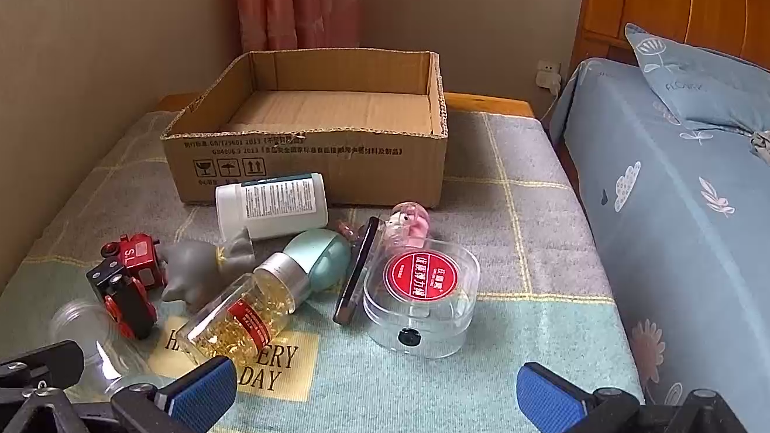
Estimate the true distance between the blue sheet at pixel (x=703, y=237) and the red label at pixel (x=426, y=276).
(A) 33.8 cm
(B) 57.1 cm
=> B
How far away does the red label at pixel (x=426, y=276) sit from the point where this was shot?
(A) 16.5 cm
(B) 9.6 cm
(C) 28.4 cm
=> C
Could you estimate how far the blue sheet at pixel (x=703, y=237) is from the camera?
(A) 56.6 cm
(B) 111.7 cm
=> A
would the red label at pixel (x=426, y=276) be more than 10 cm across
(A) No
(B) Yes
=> A
